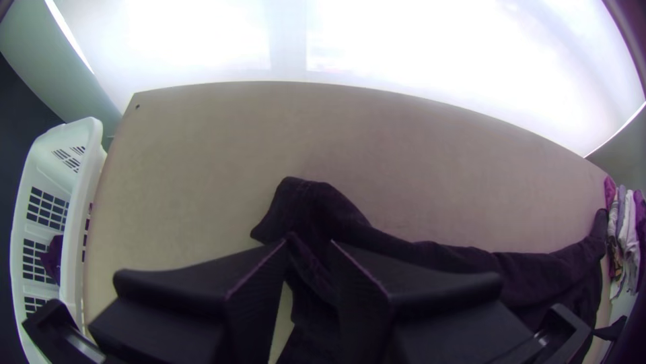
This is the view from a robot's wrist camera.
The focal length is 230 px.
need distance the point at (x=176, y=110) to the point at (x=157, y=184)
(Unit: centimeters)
8.7 centimeters
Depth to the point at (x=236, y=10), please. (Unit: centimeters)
32.2 centimeters
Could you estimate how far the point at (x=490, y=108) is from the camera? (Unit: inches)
18.1 inches
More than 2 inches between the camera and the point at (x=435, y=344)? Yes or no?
No
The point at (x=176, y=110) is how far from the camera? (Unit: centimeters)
22.0 centimeters
